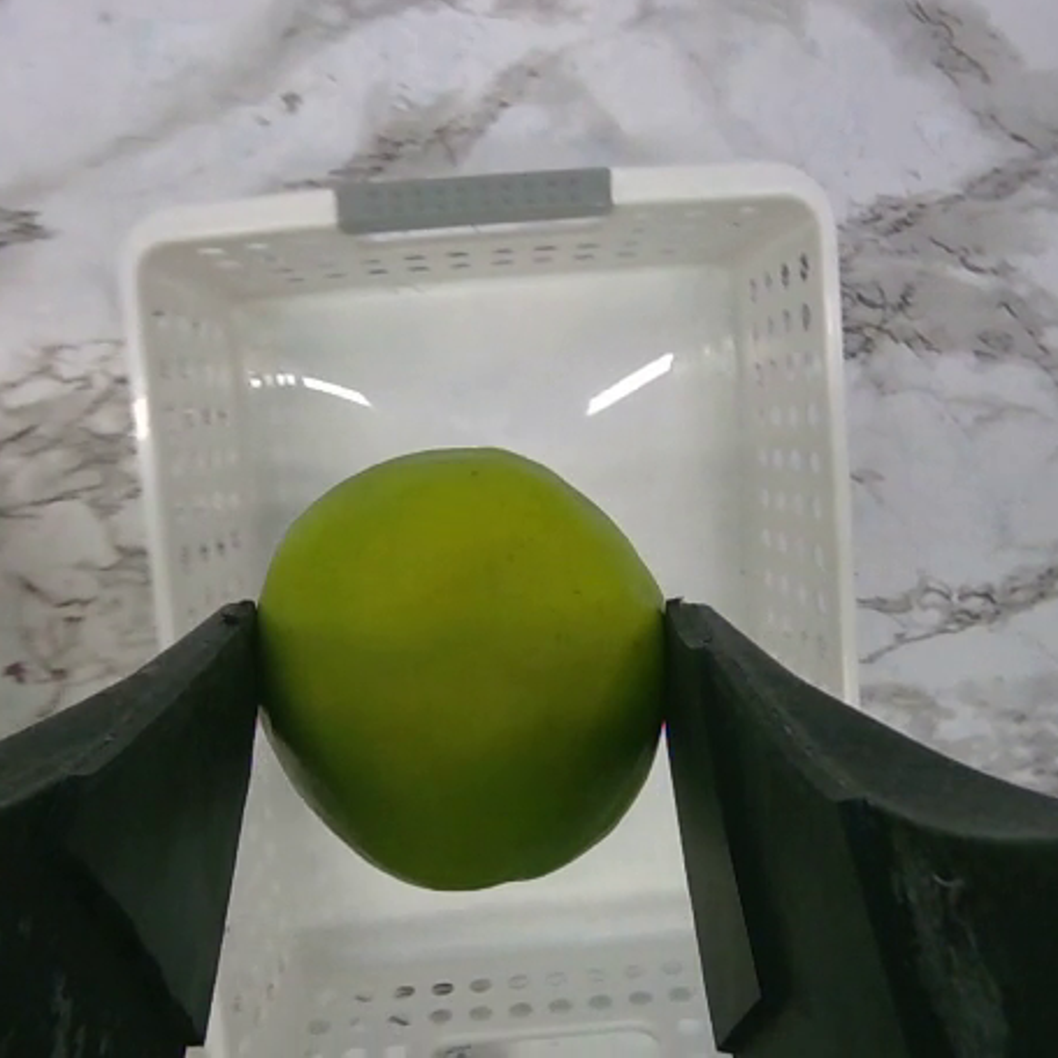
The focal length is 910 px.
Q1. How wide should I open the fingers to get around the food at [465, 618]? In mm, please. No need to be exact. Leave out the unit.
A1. 58

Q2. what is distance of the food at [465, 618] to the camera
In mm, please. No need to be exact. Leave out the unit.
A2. 126

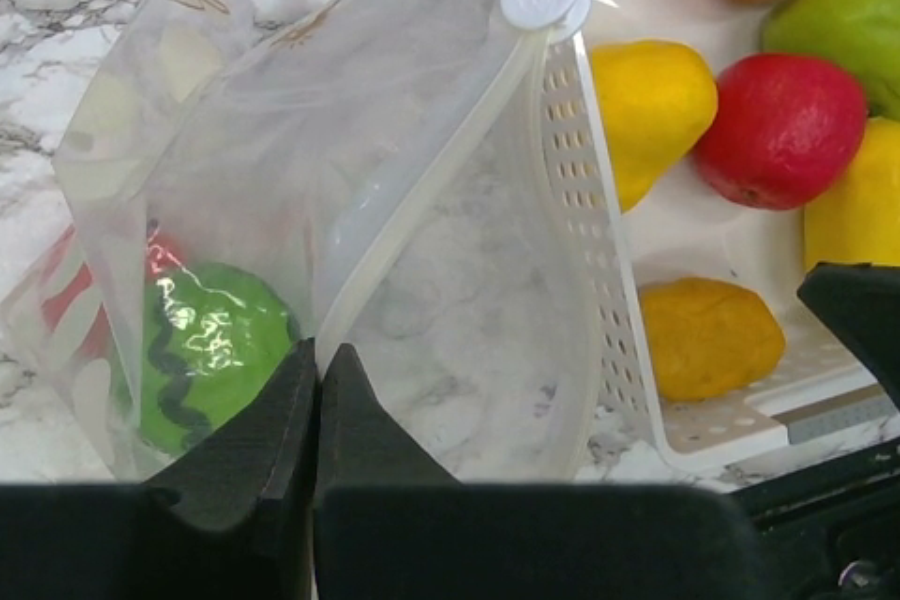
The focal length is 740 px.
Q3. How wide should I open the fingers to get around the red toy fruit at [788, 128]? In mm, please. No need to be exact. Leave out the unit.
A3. 64

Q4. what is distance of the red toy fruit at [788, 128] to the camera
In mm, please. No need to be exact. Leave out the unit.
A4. 339

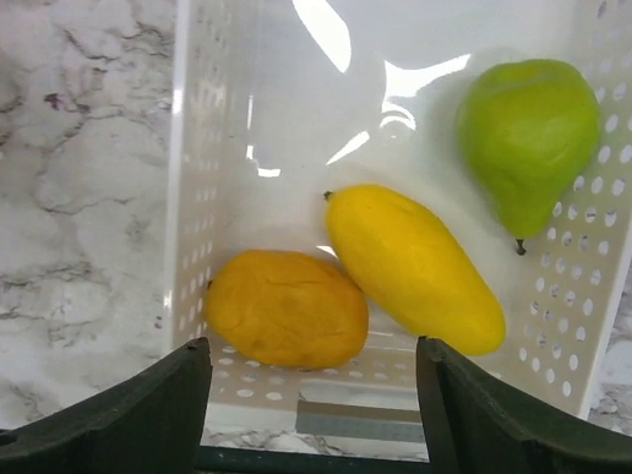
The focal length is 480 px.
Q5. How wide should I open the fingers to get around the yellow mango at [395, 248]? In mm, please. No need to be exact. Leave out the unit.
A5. 51

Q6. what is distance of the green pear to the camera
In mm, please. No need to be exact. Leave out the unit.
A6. 217

